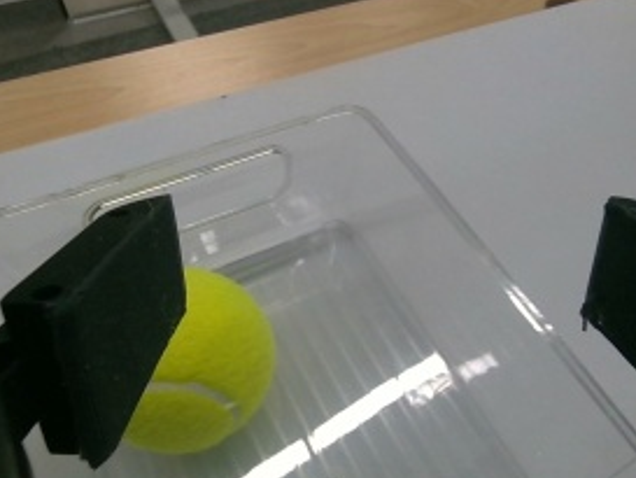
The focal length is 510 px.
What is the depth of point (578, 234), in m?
0.29
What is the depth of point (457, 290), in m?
0.26
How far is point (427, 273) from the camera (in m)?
0.26
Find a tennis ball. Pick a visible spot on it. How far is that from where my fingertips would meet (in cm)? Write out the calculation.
Where the fingertips would meet: at (376, 246), depth ~ 10.8 cm
Tennis ball: at (199, 362), depth ~ 15.8 cm
Forward = object depth - fingertip depth = 15.8 - 10.8 = 5.0 cm
Right of the fingertips ~ -5.3 cm
Down from the fingertips ~ 3.4 cm
Distance = sqrt(forward**2 + right**2 + down**2) = sqrt(5.0**2 + (-5.3)**2 + 3.4**2) = 8.0 cm
